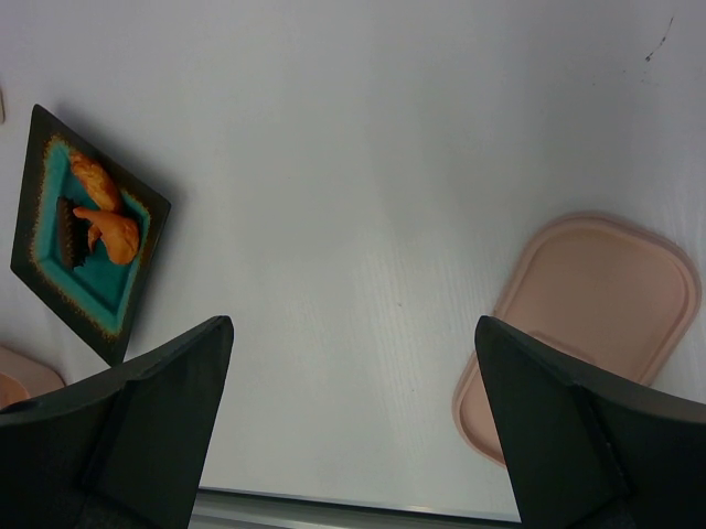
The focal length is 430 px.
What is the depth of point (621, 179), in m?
0.255
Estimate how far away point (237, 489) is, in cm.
44.4
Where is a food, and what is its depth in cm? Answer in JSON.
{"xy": [72, 230], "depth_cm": 43.4}
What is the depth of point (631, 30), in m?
0.241
